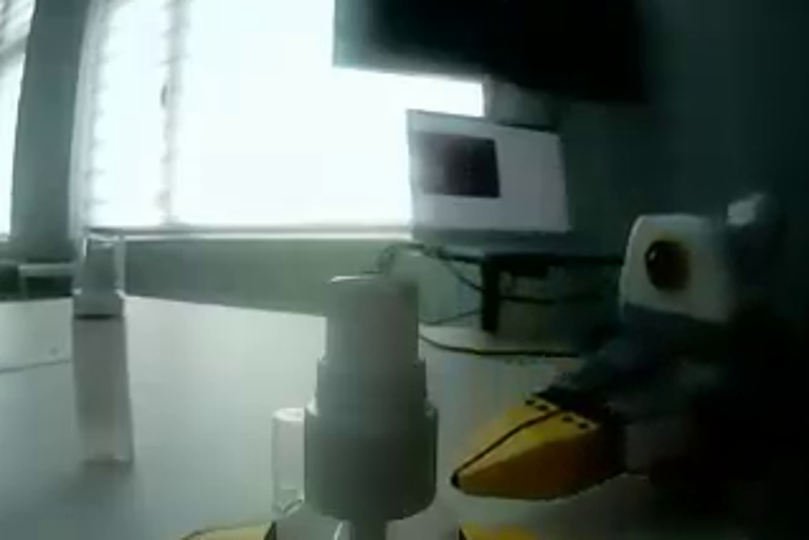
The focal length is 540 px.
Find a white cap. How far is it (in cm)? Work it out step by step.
Position in the image: (368, 419)
Opposite edges: (371, 277), (371, 520)
Apparent size = 520 − 277 = 243 px
Actual size ≈ 3.9 cm
Distance from the camera = focal length × actual size / apparent size = 540 × 3.9 / 243 = 8.7 cm
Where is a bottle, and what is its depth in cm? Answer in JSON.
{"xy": [100, 302], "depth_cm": 25.5}
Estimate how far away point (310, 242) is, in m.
1.556
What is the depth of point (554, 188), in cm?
103.0
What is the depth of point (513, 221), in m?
0.983
